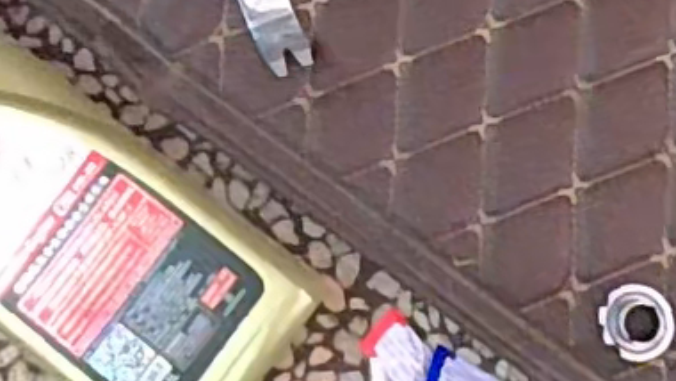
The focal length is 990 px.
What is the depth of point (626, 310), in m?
0.432
